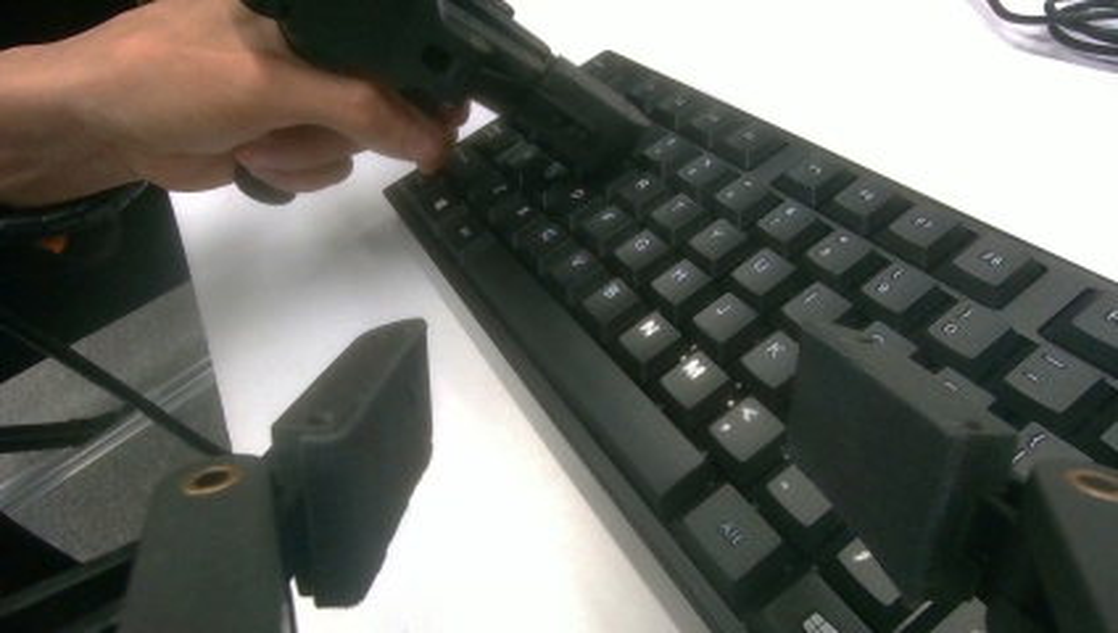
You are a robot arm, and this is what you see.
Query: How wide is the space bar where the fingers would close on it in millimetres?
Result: 17
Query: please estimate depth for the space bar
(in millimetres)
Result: 139
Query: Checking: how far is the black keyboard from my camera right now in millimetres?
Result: 179
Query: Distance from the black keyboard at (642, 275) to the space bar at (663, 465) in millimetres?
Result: 63
